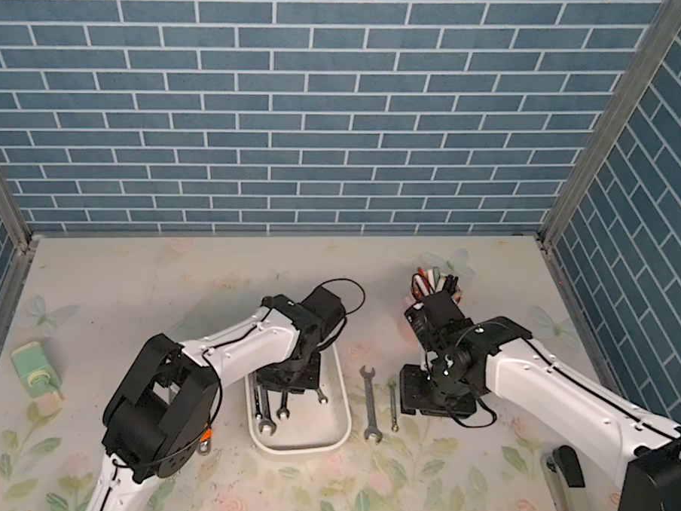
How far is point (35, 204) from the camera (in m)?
1.21
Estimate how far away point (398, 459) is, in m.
0.91
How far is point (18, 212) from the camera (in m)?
1.21
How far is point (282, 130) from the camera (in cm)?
105.8
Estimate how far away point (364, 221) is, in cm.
125.1
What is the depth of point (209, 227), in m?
1.26
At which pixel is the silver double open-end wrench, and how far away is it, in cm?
(371, 432), 93.3 cm
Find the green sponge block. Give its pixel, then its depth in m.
(35, 371), 0.934 m
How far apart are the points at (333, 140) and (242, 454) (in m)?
0.60
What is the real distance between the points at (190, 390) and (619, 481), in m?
0.40
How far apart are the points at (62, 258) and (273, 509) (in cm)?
69.6
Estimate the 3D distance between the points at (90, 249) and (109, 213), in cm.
9.0
